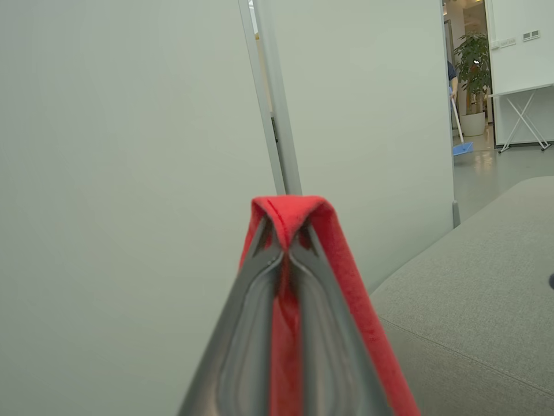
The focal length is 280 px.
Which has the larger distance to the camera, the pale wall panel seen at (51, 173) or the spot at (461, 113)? the spot at (461, 113)
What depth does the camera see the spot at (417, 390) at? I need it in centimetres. approx. 45.3 centimetres
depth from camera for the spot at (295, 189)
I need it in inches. approx. 29.1 inches
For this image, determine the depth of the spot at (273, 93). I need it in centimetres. approx. 67.6 centimetres
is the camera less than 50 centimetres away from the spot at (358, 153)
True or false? false
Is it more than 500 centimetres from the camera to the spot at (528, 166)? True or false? false
